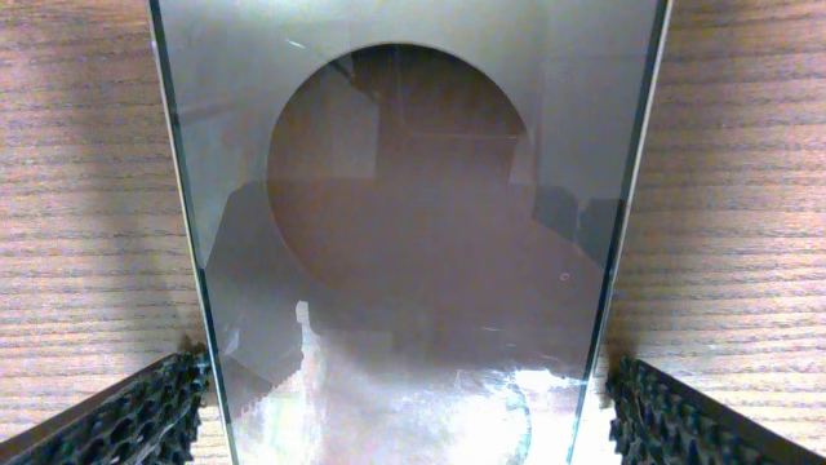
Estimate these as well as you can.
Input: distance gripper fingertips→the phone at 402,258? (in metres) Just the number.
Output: 0.033
